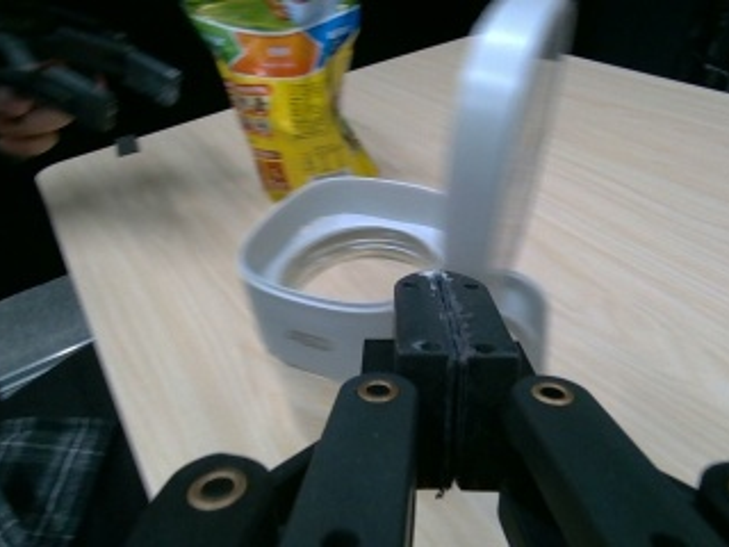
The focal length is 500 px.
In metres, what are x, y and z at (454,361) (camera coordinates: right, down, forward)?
(0.014, 0.014, 0.079)

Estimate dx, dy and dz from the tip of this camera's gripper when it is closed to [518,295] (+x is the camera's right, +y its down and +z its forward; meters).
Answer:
(0.037, 0.001, 0.050)

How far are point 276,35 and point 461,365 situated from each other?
0.310 meters

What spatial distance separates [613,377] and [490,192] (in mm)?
187

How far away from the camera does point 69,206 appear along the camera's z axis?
17.44 inches

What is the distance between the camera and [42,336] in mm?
1293

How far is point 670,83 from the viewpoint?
514 mm

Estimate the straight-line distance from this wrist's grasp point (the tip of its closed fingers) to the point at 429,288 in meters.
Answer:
0.004

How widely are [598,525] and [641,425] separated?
0.205 meters

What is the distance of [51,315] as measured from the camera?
4.425ft

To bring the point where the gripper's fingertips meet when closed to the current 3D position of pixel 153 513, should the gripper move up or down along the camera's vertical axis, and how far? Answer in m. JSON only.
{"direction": "down", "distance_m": 0.018}

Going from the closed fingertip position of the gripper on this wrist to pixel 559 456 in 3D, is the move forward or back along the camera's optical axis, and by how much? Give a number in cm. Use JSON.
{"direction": "back", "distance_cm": 5.5}

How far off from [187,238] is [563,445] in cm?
36.1

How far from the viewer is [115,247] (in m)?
0.382

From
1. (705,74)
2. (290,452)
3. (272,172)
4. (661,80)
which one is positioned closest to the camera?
(290,452)

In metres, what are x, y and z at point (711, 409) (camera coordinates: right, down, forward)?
(0.161, 0.063, 0.220)

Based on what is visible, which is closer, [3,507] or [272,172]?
[3,507]

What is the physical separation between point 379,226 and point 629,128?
349 mm

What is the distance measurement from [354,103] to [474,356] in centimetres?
52.2

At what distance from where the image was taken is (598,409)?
0.213ft

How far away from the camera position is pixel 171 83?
1.228 ft

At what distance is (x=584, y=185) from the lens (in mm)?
376

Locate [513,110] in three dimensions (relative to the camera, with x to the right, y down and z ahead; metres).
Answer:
(0.030, -0.033, 0.100)

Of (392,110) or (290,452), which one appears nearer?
(290,452)

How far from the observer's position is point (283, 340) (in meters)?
0.171

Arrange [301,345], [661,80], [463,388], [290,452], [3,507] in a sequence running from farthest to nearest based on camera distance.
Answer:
[661,80] > [3,507] > [290,452] > [301,345] > [463,388]

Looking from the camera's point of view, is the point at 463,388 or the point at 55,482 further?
the point at 55,482
